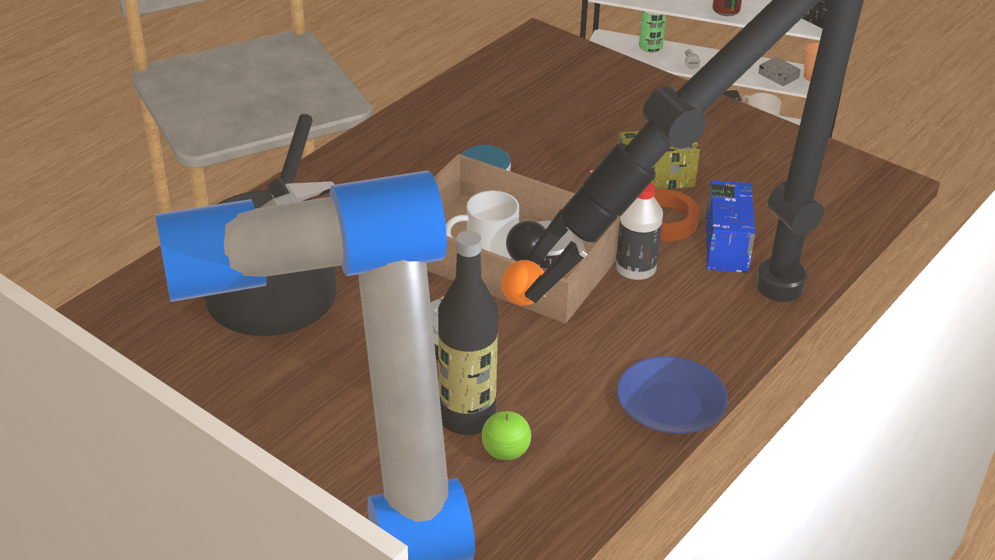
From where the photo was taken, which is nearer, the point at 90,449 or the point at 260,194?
the point at 90,449

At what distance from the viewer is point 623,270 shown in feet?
6.793

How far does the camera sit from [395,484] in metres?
1.503

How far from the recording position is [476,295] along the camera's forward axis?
5.525ft

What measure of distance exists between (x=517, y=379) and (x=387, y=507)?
0.421m

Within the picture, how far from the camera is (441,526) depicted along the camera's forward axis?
151.7cm

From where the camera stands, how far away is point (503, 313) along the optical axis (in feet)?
6.576

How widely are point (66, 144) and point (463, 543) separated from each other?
2502 millimetres

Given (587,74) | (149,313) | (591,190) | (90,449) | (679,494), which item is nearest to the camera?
(90,449)

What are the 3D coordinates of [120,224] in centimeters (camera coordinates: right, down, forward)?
(-93.7, -13.8, 340.0)

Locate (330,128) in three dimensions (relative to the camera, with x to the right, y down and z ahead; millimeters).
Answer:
(-359, -326, 2943)

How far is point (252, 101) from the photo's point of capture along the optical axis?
299.8cm

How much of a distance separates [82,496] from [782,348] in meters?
0.977

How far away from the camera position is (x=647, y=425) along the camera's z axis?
180.1cm

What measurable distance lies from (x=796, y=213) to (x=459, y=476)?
0.610 m

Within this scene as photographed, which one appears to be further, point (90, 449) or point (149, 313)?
point (149, 313)

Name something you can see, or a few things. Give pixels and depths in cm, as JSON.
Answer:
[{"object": "mug", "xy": [490, 219], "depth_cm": 212.9}, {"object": "ball", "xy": [523, 239], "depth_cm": 200.0}]

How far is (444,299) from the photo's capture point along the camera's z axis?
171.1 centimetres
